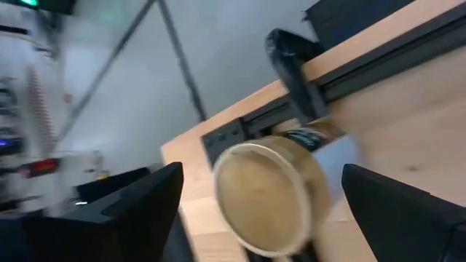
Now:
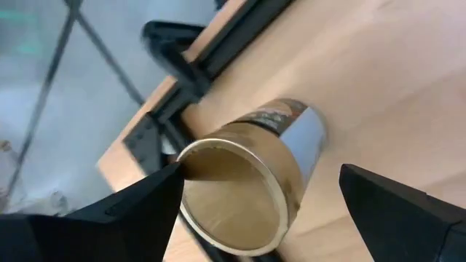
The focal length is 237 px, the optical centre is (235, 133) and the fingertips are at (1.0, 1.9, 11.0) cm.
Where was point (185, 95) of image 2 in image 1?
[290, 111]
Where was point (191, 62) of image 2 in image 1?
[310, 80]
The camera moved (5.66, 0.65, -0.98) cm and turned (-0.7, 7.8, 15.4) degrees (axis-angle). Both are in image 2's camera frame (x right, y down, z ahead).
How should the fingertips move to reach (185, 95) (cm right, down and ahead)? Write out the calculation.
Same point in image 1: (290, 111)
Lens distortion: small
Corrected for the turn = (290, 111) rotated by (0.7, -7.8, -15.4) degrees = (249, 99)
Parallax in x = 249 - 185 = 64 px
Pixels from centre = 249 - 235 = 14 px
Depth = (focal length · move right - pixels from centre · move ahead) / parallax = (237 · 5.66 - 14 · (-0.98)) / 64 = (1341.42 - (-13.72)) / 64 = 1355.14 / 64 = 21.2 cm
Right of the camera = (x - centre x) · depth / focal length = (185 - 235) · 21.2 / 237 = -4.5 cm
Down from the camera = (y - centre y) · depth / focal length = (95 - 133) · 21.2 / 237 = -3.4 cm
Offset = (right, down, depth) - fingertips = (-4.5, -3.4, 21.2) - (1.0, 1.9, 11.0) = (-5.5, -5.3, 10.2) cm
Between the fingers? no
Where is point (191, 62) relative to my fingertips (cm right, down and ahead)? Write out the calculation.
Same point in image 1: (310, 80)
Lens distortion: small
Corrected for the turn = (310, 80) rotated by (0.7, -7.8, -15.4) degrees = (260, 65)
Parallax in x = 260 - 191 = 69 px
Pixels from centre = 260 - 235 = 25 px
Depth = (focal length · move right - pixels from centre · move ahead) / parallax = (237 · 5.66 - 25 · (-0.98)) / 69 = (1341.42 - (-24.5)) / 69 = 1365.92 / 69 = 19.8 cm
Right of the camera = (x - centre x) · depth / focal length = (191 - 235) · 19.8 / 237 = -3.7 cm
Down from the camera = (y - centre y) · depth / focal length = (62 - 133) · 19.8 / 237 = -5.9 cm
Offset = (right, down, depth) - fingertips = (-3.7, -5.9, 19.8) - (1.0, 1.9, 11.0) = (-4.7, -7.8, 8.8) cm
Between the fingers? no
